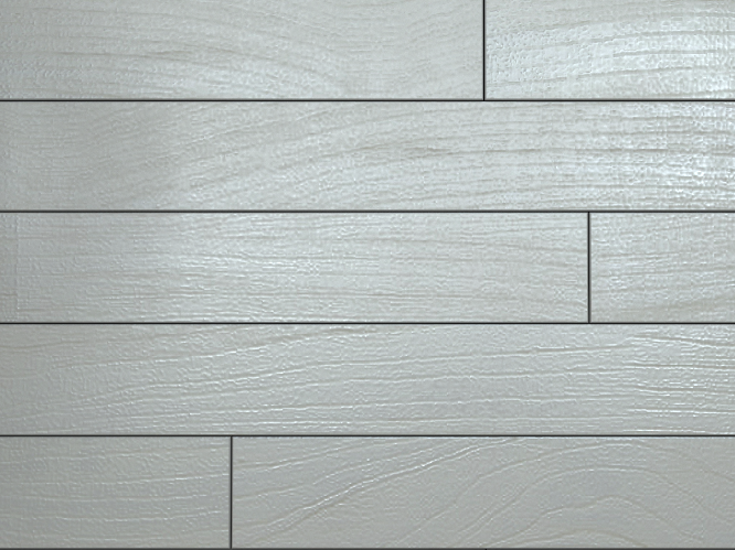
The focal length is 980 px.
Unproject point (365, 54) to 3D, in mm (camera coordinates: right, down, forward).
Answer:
(-2, -260, 1141)

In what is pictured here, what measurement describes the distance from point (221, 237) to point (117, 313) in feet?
0.49

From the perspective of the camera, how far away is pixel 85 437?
3.88 feet

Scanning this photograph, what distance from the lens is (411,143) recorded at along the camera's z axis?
1.14 metres

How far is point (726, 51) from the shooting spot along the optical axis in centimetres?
111

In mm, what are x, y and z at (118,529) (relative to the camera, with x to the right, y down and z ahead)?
(-287, 294, 1181)

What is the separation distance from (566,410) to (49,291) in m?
0.62

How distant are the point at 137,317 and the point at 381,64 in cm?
41

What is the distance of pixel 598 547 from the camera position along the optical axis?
3.76ft

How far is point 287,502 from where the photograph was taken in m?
1.17

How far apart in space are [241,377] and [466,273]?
29 centimetres

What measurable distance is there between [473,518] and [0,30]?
31.4 inches

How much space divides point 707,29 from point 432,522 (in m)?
0.66

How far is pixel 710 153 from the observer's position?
3.67 feet

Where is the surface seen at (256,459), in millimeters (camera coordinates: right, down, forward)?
(-128, 213, 1167)

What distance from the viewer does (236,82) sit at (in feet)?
3.78

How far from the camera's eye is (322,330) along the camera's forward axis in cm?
116

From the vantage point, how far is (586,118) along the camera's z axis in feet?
3.69
